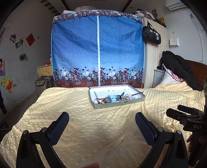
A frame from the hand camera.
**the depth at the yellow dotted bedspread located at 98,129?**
Approx. 10.1 in

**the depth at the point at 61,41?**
Approx. 37.6 in

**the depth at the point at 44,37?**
Approx. 69.4 in

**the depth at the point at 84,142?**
Approx. 7.5 in

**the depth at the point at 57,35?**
Approx. 35.8 in

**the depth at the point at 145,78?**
Approx. 51.9 in

